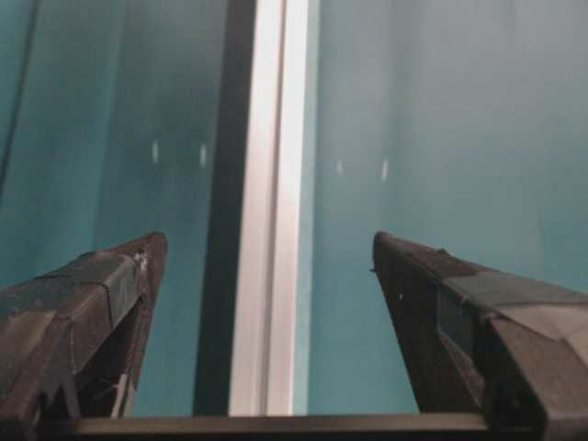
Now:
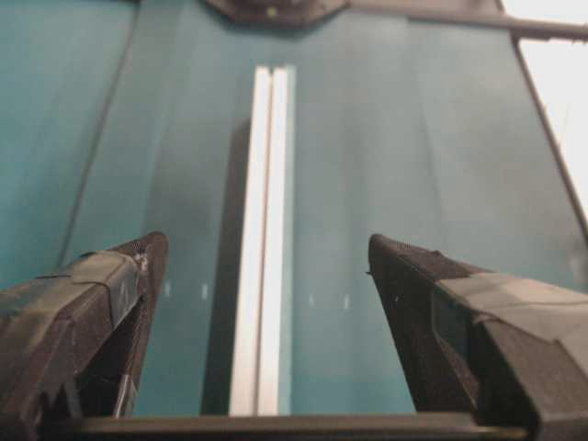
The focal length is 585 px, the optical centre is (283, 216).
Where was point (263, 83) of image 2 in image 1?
out of view
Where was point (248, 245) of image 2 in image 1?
[255, 110]
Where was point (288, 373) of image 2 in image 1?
[306, 276]
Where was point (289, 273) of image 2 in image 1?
[310, 141]
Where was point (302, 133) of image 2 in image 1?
out of view
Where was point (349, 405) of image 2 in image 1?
[382, 314]
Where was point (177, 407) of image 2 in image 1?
[171, 319]
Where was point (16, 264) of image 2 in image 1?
out of view
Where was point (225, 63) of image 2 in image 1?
out of view
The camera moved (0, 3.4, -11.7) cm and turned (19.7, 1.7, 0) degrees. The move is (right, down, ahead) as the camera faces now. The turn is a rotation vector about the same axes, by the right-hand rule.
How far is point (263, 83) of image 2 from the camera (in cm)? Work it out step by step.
In image 1: out of view, so can't triangulate
Depth by eye: about 58.1 cm
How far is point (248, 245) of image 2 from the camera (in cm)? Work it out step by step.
In image 1: (255, 110)
Lens distortion: small
Without the rotation = (255, 110) rotated by (-19.7, -1.7, 0) degrees = (237, 313)
Disparity in y = 313 - 245 = 68 px
Pixels from centre = 313 - 216 = 97 px
Depth = (focal length * move down - pixels from centre * move ahead) / disparity = (585 * 3.4 - 97 * (-11.7)) / 68 = (1989 - (-1134.9)) / 68 = 3123.9 / 68 = 45.9 cm
